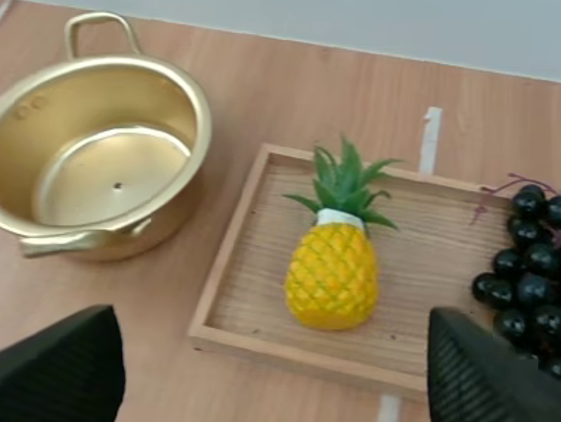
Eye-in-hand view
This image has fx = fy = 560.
> What distance is the surface at (268, 295) from the camera at? No need to be exact. Reply in plain English.
Around 15 in.
> I'd like to know how much farther the surface at (479, 119) is than the surface at (551, 228) from where the camera is. No need to be exact. Reply in plain English.
Just about 4 in.
> closer to camera: the surface at (432, 280) or the surface at (205, 43)? Reply in plain English.
The surface at (432, 280) is closest.
> What's the distance from my viewpoint to the surface at (296, 110)? No need to be exact. Reply in plain English.
Depth: 20 in.
> Compute the norm of the vector from the surface at (205, 43) to the surface at (479, 119). No need to be exact. Reply in plain English.
Estimated: 11 in.
> How far into the scene is the surface at (306, 415), counting from the camera? No need to be exact. Reply in plain English.
The surface at (306, 415) sits about 14 in away.
